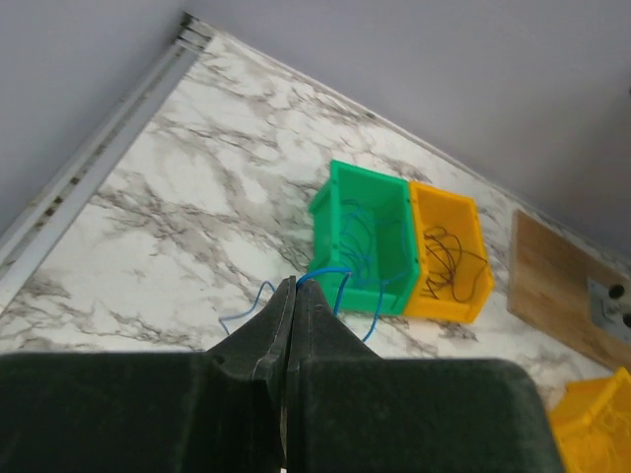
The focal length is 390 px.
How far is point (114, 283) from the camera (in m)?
0.41
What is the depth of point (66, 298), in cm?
38.2
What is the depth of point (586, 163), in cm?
68.4
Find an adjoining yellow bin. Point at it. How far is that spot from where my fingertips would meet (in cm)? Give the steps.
Where the fingertips would meet: at (301, 289), depth ≈ 14.9 cm
Adjoining yellow bin: at (450, 240), depth ≈ 59.5 cm
Forward = object depth - fingertip depth = 59.5 - 14.9 = 44.6 cm
Right of the fingertips ≈ 21.0 cm
Down from the fingertips ≈ -1.9 cm
Total distance = √(forward² + right² + down²) = √(44.6² + 21.0² + (-1.9)²) = 49.3 cm
